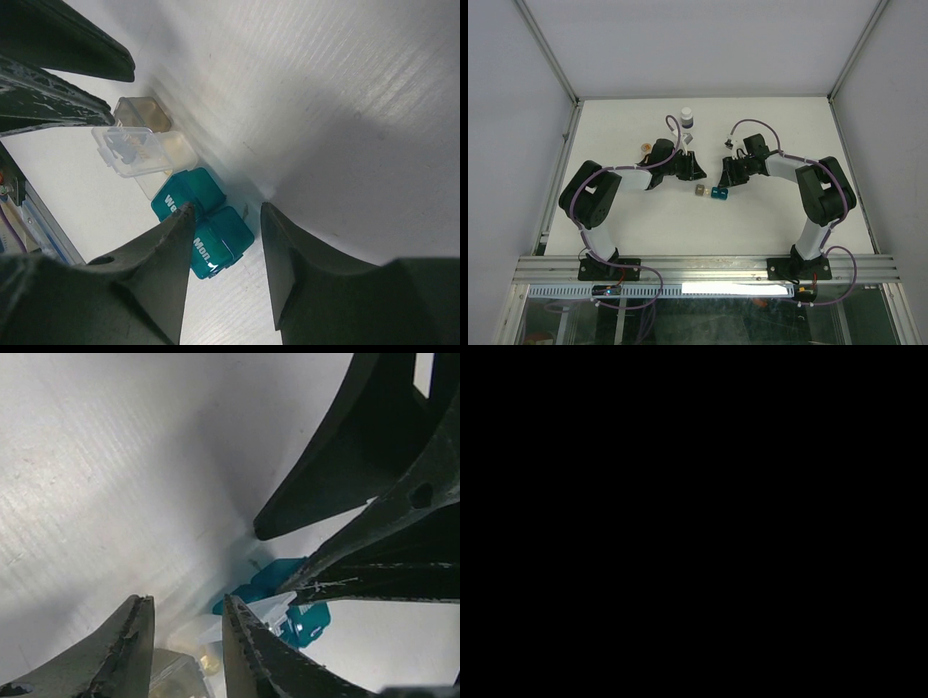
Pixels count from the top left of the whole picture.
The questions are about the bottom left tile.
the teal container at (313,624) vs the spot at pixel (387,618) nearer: The teal container at (313,624).
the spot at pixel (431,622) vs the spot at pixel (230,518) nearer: The spot at pixel (230,518).
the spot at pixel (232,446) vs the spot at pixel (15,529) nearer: The spot at pixel (15,529).
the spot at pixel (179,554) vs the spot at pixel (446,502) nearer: The spot at pixel (446,502).
